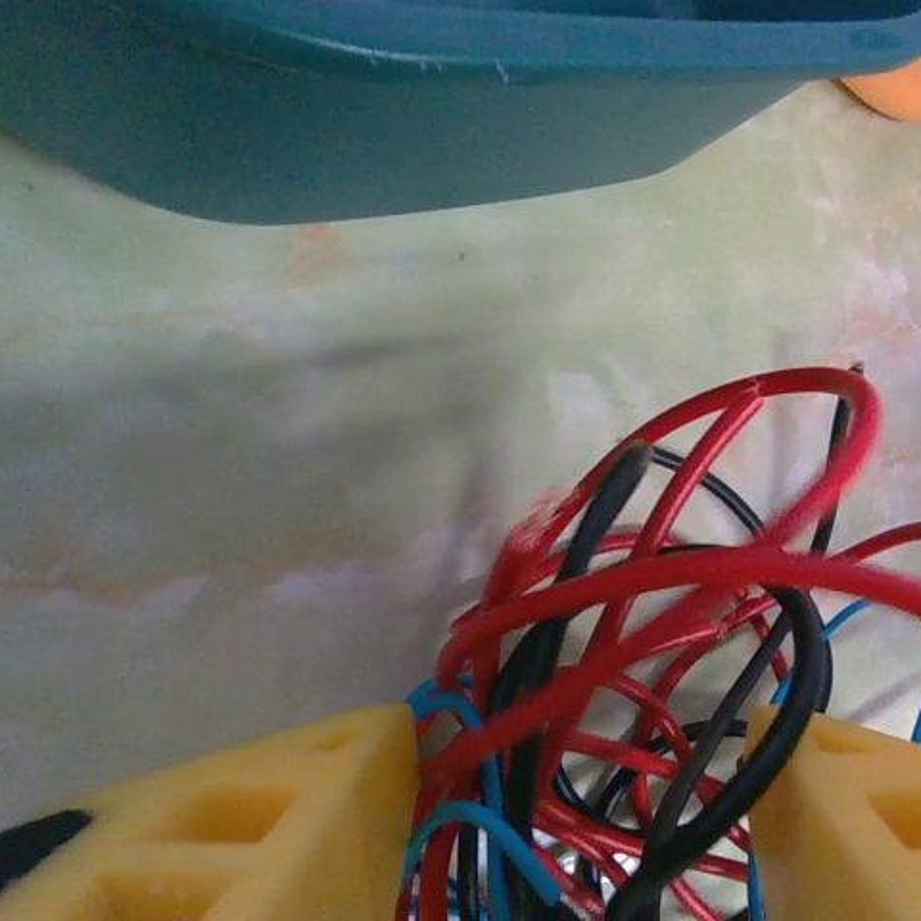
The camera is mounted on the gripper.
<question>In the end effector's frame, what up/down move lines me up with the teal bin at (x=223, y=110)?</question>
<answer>up 66 mm</answer>
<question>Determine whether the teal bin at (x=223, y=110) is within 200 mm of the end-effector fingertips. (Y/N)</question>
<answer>Y</answer>
